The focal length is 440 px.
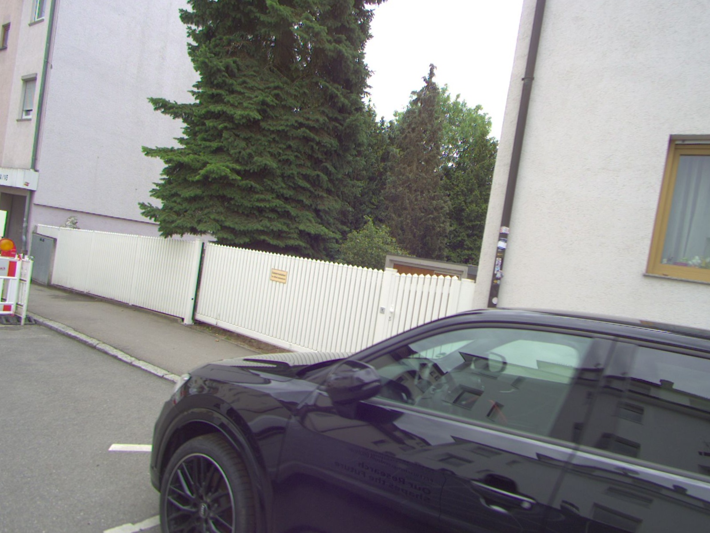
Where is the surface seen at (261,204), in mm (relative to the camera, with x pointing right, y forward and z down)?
(-1915, 9207, -1217)

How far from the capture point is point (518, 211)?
4937mm

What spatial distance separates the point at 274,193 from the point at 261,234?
2.91ft

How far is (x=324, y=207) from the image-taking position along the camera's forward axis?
33.2ft

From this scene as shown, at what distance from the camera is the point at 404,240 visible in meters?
18.6

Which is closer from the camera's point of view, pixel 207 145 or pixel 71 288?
pixel 207 145

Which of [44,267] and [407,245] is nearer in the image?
[44,267]

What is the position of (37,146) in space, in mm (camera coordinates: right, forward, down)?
(-9236, 13463, -3354)

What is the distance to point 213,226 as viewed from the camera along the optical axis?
8.92m

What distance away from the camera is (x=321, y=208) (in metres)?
10.1

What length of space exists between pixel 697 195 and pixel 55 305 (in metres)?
11.1

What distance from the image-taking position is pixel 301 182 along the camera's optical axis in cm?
976

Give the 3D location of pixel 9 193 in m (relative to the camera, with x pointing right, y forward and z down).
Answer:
(-10.68, 14.31, -2.15)

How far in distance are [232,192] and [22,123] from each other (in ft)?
31.1

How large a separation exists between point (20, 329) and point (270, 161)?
5.06 m

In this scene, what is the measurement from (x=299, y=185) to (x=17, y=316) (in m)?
5.46

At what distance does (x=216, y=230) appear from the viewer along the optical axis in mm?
8957

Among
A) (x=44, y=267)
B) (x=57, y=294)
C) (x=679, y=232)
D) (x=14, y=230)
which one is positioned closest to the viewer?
(x=679, y=232)

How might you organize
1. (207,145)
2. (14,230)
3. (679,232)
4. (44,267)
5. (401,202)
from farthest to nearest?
(401,202) > (14,230) > (44,267) > (207,145) > (679,232)

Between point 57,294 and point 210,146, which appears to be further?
point 57,294

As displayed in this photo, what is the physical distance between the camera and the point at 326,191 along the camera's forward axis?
10.7 m

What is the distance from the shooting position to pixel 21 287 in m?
7.70

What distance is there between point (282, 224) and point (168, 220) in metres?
2.20
